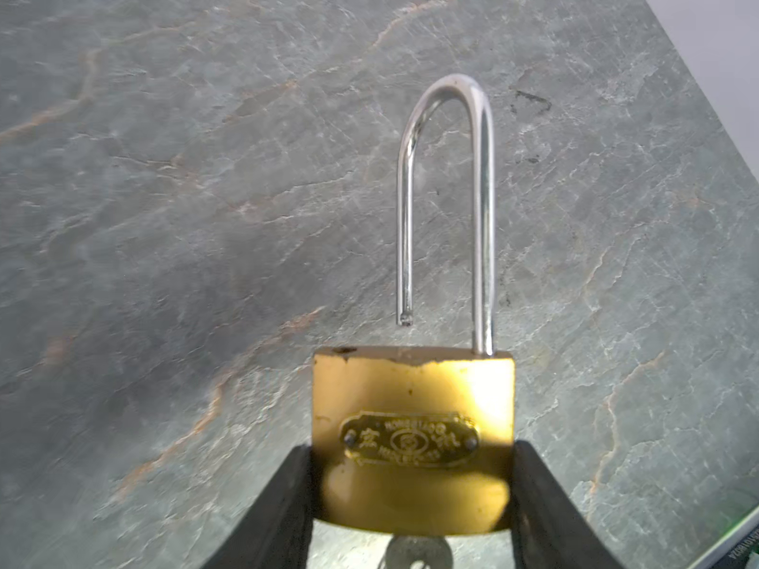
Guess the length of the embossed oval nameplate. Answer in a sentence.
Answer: The longest visible dimension of the embossed oval nameplate is 37 mm.
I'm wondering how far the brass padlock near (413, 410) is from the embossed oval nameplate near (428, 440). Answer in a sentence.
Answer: Between the embossed oval nameplate near (428, 440) and the brass padlock near (413, 410), the distance is 8 mm.
